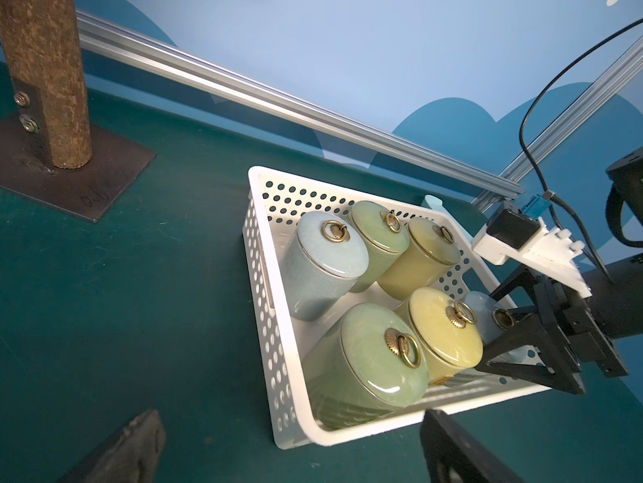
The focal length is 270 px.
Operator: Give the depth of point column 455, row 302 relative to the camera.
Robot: around 26.8 cm
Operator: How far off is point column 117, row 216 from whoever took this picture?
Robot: around 26.0 cm
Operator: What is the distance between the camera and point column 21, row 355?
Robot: around 15.9 cm
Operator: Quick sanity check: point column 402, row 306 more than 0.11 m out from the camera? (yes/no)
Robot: yes
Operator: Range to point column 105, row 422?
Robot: around 16.0 cm
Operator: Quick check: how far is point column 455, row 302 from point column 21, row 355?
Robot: around 34.9 cm
